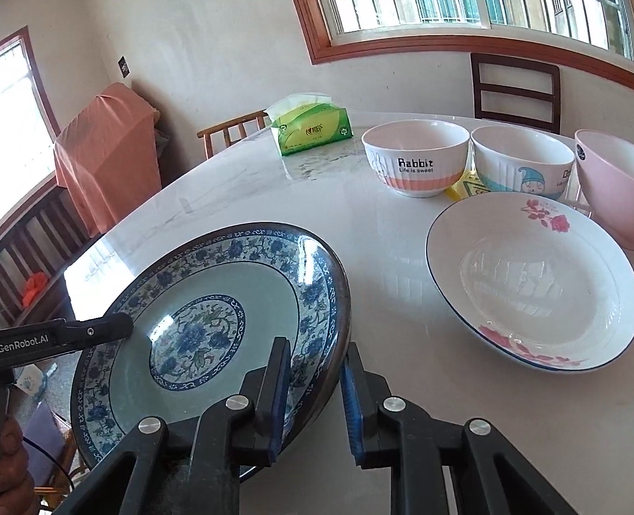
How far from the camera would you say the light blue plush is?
This photo doesn't show any light blue plush.
Identify the one closer to the camera: the rabbit bowl or pixel (450, 63).
the rabbit bowl
Would you say pixel (310, 452) sits under 0.06 meters away from the camera?
no
Point to the green tissue pack.
(312, 128)
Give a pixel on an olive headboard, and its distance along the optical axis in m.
This image doesn't seem to have an olive headboard in it.
Point to a blue cartoon bowl, then give the depth in m.
(522, 161), 0.186 meters
Any blue plates in view?
yes
